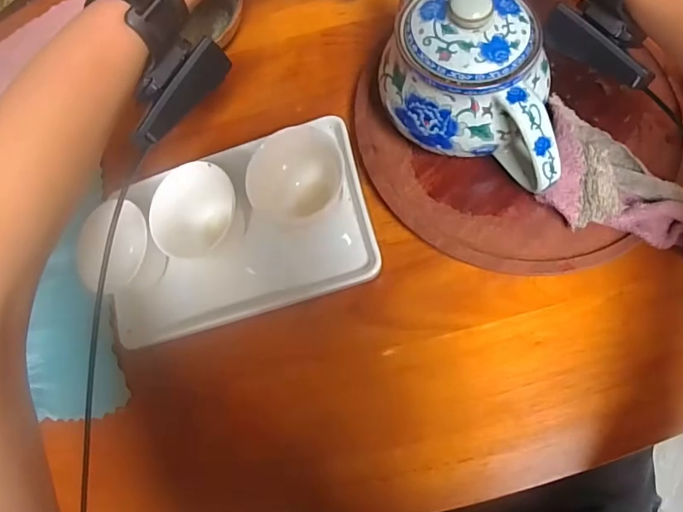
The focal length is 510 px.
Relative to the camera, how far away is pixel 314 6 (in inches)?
16.52

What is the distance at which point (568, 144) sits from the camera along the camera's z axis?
0.299 metres

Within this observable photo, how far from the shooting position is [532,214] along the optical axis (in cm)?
31.5

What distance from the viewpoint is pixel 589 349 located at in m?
0.303

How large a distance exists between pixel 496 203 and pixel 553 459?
0.175 metres

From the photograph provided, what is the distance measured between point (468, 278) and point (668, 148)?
0.176 metres

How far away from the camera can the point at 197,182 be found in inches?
12.83

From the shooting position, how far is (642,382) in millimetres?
289

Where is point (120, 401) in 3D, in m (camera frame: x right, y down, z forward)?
(-0.177, 0.110, 0.358)

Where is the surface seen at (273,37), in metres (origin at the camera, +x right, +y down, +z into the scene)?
(-0.068, -0.185, 0.414)

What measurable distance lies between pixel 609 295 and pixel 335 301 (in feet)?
0.614

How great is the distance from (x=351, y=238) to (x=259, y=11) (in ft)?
0.795

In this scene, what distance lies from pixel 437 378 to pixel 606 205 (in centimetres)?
15.7

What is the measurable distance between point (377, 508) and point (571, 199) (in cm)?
23.9

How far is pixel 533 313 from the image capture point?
0.319 metres

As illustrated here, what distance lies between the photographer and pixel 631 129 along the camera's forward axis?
0.314m

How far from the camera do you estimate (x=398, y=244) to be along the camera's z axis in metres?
0.349

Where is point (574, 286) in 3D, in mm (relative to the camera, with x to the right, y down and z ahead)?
(155, 22, 316)
